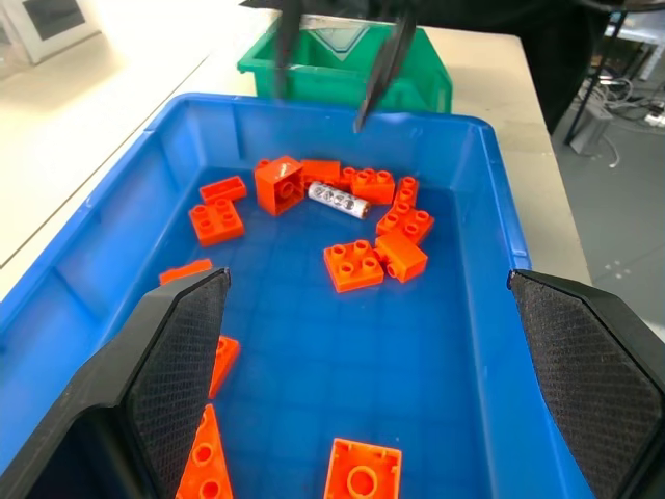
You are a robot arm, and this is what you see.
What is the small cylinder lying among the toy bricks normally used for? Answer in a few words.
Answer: Powering small devices
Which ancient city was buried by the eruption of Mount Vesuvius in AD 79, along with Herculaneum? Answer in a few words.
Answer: Pompeii
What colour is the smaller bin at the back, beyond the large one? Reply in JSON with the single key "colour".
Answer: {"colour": "green"}
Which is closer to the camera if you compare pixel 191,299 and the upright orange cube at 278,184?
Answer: Pixel 191,299 is the nearer one.
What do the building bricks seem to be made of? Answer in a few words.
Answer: Plastic
